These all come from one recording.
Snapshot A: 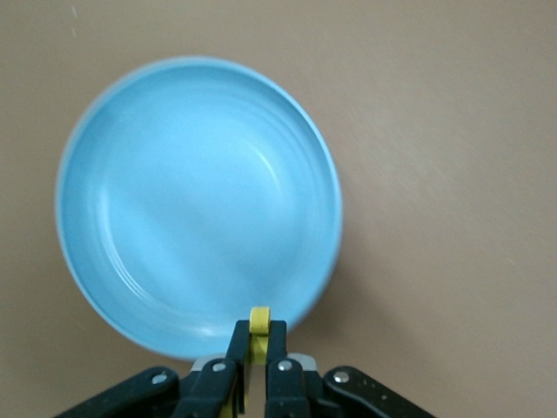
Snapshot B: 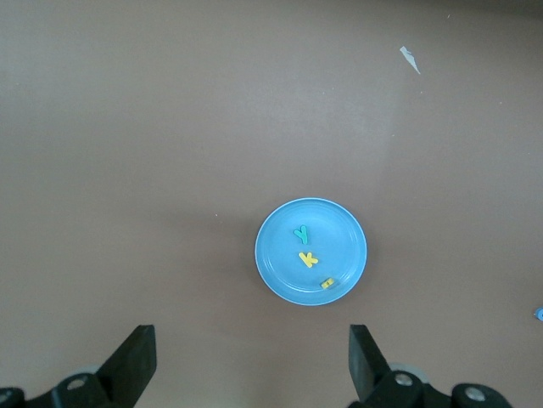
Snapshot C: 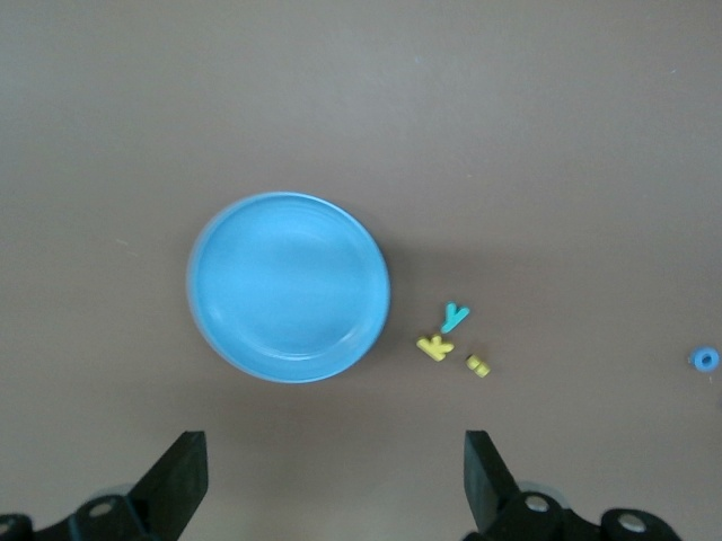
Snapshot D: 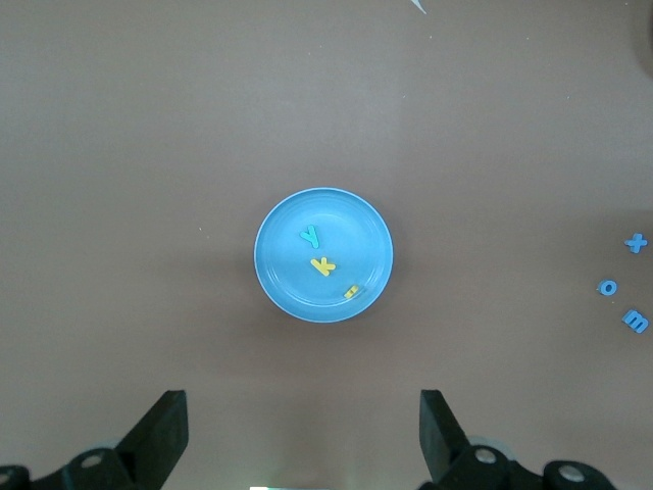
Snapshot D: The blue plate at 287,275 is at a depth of 23.0 inches.
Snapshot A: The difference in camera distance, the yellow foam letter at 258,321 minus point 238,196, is -3.3 inches.
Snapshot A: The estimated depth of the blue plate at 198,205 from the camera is 9.4 inches.
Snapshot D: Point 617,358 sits 25.2 inches from the camera.
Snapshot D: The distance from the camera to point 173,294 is 23.3 inches.
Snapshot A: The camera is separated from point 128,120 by 9.2 inches.
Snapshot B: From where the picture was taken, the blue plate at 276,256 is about 23.8 inches away.
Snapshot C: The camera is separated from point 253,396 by 19.4 inches.
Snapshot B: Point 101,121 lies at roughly 23.4 inches from the camera.
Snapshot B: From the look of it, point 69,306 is 25.5 inches from the camera.
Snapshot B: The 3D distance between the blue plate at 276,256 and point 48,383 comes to 21.7 inches.
